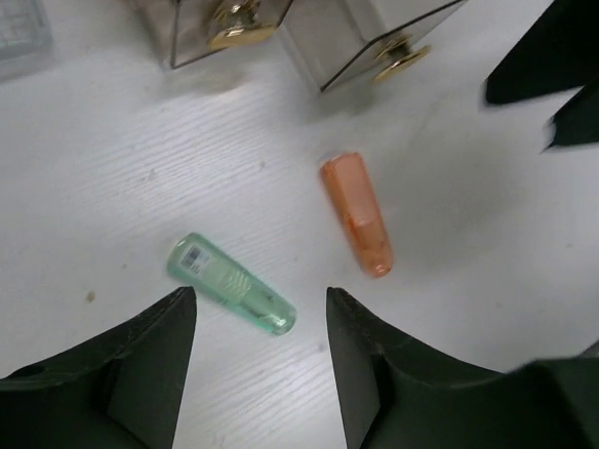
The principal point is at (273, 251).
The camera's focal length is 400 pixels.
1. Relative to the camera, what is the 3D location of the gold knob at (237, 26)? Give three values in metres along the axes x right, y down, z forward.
(-0.019, -0.118, 0.208)
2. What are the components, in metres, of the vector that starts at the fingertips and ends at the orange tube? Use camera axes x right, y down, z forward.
(0.052, -0.066, 0.110)
